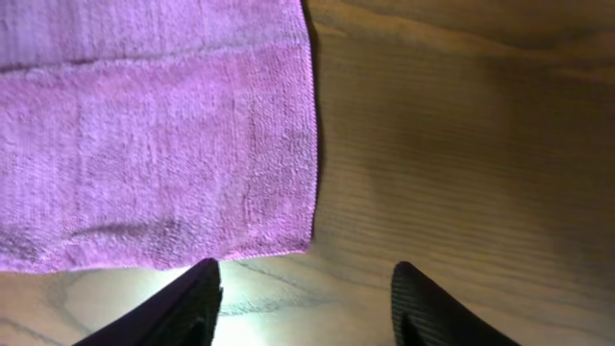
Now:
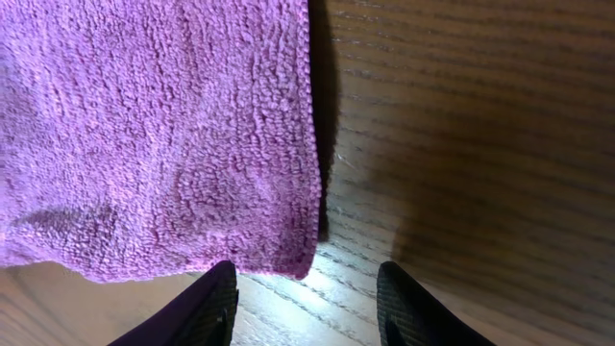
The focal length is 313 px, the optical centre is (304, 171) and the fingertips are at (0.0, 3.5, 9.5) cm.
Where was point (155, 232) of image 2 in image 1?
[223, 229]
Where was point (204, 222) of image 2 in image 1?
[254, 223]
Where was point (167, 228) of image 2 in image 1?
[233, 226]
